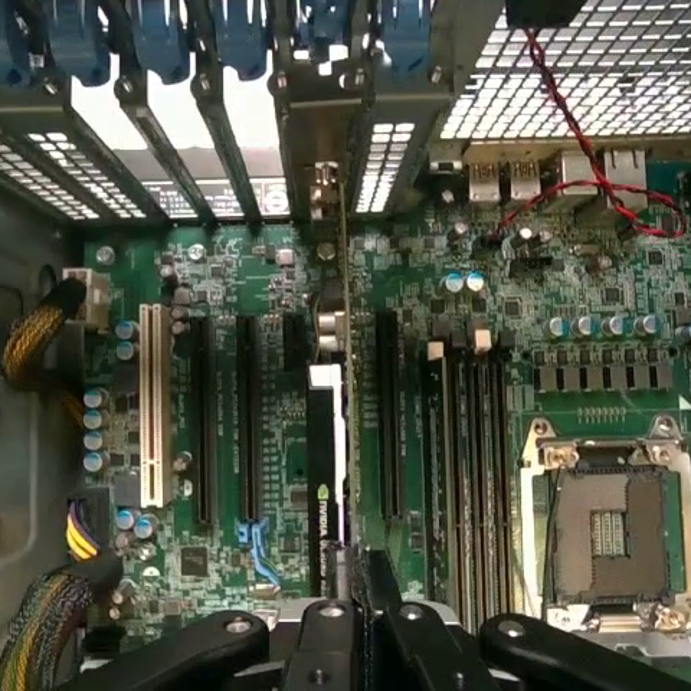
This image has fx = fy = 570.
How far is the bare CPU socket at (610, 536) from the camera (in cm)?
24.4
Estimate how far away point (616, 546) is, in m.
0.246
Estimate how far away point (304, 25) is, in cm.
14.5
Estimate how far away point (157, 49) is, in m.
0.137
